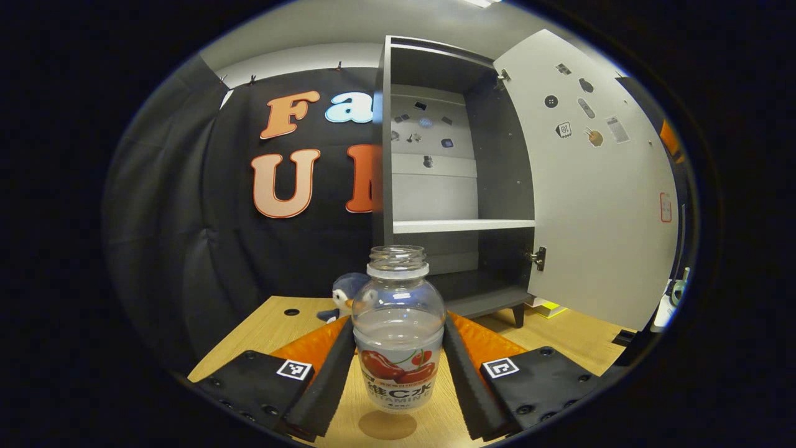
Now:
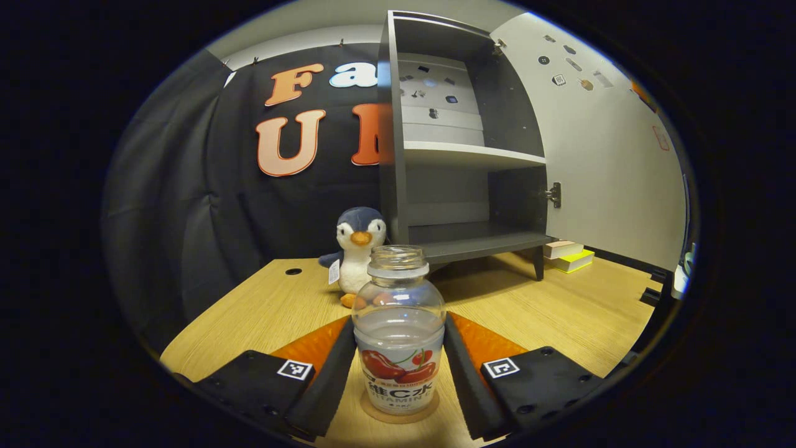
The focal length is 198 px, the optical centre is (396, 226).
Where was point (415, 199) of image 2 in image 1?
hidden
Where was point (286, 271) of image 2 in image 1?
[285, 311]
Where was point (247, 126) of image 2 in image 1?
[243, 157]
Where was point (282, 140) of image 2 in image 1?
[277, 179]
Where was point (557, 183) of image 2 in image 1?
[543, 248]
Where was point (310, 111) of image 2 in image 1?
[305, 150]
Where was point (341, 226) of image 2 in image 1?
[336, 292]
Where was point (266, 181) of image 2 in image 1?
[262, 220]
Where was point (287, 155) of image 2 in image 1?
[283, 197]
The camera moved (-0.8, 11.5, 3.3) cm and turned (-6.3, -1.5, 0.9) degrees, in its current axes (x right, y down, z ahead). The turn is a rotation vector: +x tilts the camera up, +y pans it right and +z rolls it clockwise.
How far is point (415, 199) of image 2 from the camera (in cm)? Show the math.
Same point in image 1: hidden, so can't triangulate
Depth ≈ 56.9 cm
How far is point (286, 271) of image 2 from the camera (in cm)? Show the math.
Same point in image 1: (285, 311)
Lens distortion: too large to triangulate
Depth ≈ 58.3 cm
